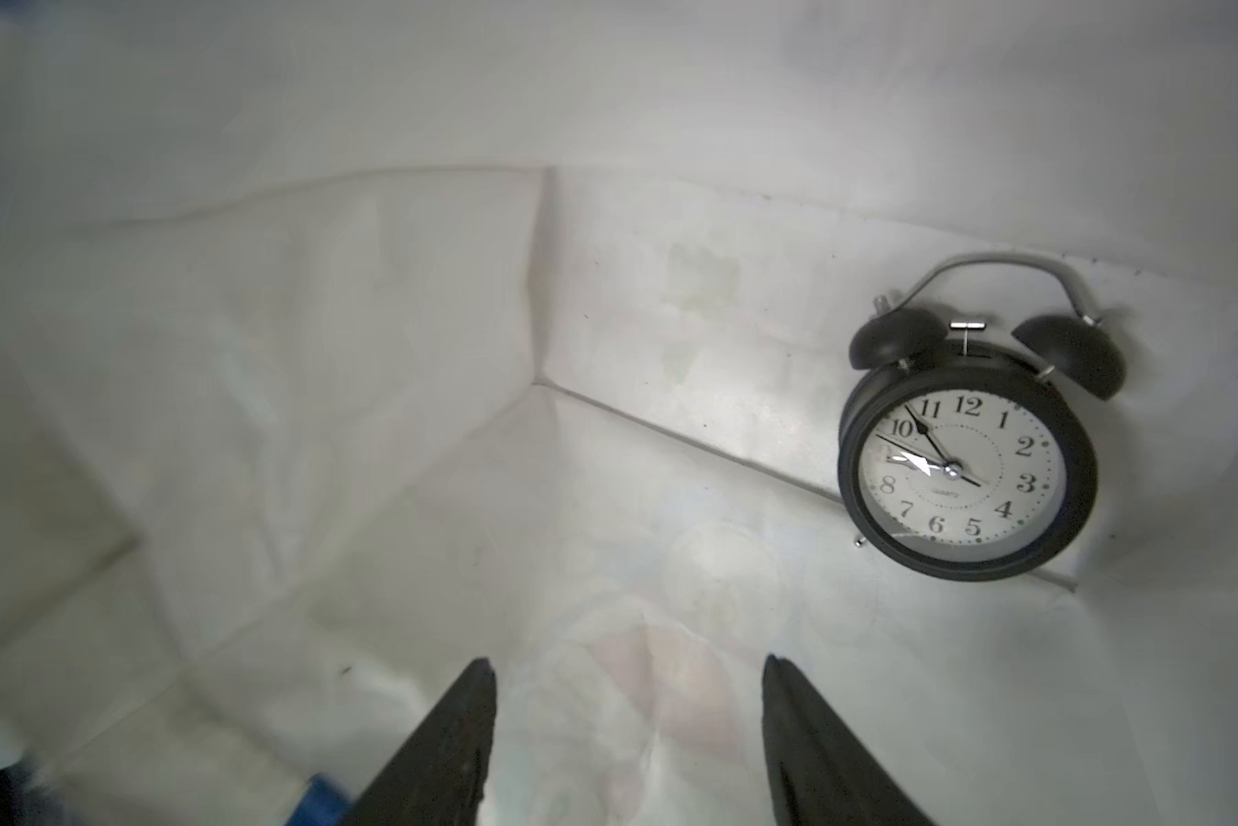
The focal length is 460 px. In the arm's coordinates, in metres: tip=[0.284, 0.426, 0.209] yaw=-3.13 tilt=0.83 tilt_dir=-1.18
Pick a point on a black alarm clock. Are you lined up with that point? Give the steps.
Black alarm clock: at (965, 445)
Where the gripper would land if lowered straight down: (753, 615)
Error right in the picture ~ 0.090 m
Error up in the picture ~ 0.065 m
Picture right, in the arm's axes = (cos(yaw), sin(yaw)) = (cos(-3.13), sin(-3.13)) = (-1.000, -0.012)
Picture up, in the arm's axes = (-sin(yaw), cos(yaw)) = (0.012, -1.000)
Move = error right * picture right + error up * picture up = 0.090 * (-1.000, -0.012) + 0.065 * (0.012, -1.000) = (-0.089, -0.066) m
Goal = tip + move = (0.284, 0.426) + (-0.089, -0.066) = (0.195, 0.360) m
Distance to move = sqrt((-0.089)**2 + (-0.066)**2) = 0.111 m
Lined up (within 0.02 m)? 0.111 >= 0.02, so no
